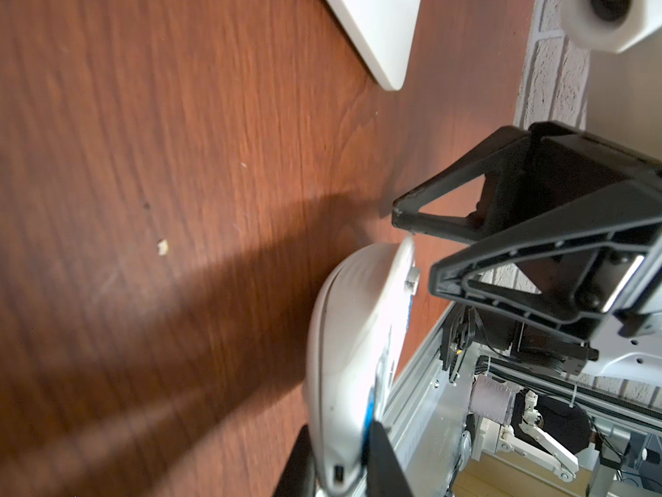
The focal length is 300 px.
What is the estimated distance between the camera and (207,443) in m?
0.096

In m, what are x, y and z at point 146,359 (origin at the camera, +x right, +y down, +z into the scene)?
(-0.046, 0.026, 0.076)

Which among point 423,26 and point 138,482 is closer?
point 138,482

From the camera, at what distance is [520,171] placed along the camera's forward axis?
0.159m

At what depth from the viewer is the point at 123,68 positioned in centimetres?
6.4

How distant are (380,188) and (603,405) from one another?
2.428 feet

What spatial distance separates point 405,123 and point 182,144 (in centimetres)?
13.3

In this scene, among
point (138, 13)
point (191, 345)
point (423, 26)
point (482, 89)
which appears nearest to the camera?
point (138, 13)

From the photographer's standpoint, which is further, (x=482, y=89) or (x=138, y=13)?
(x=482, y=89)

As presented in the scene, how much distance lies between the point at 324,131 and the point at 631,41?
0.371ft

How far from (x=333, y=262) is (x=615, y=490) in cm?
89.3

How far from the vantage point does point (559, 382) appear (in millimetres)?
629

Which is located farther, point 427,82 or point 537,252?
point 427,82

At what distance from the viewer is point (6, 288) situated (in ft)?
0.179

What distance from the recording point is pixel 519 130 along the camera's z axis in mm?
158

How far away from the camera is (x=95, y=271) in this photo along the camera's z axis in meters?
0.065

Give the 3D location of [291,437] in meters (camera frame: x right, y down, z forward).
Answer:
(-0.017, 0.080, 0.134)

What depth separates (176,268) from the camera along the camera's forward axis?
0.079m

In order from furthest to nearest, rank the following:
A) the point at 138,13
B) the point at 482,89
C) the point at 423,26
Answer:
the point at 482,89 → the point at 423,26 → the point at 138,13

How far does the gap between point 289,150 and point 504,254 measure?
0.306 feet

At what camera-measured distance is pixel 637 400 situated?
0.550 meters

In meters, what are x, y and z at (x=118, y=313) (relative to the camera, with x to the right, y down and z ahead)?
(-0.048, 0.014, 0.069)

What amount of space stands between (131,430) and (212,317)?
0.031 m
